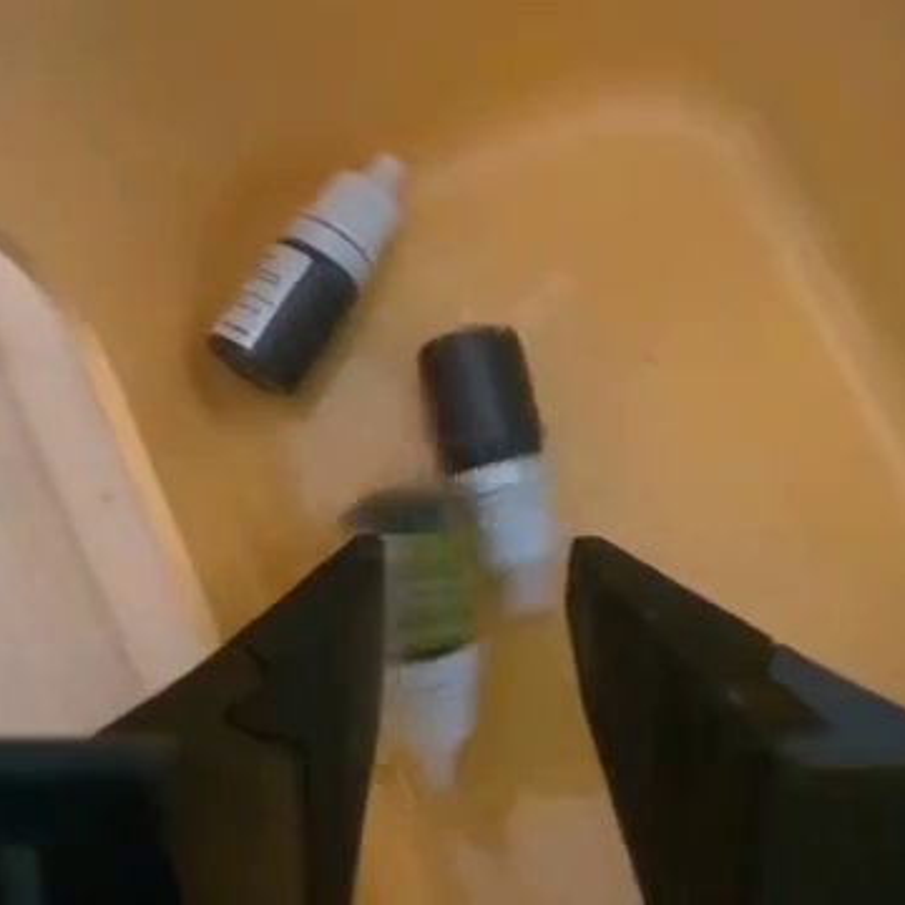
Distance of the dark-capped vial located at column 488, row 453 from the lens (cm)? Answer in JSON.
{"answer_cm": 14.2}
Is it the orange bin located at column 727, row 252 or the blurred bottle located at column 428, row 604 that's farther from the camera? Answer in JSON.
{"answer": "orange bin"}
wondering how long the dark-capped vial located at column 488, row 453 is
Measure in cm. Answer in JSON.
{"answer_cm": 5.3}
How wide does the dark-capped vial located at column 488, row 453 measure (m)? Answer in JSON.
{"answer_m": 0.016}
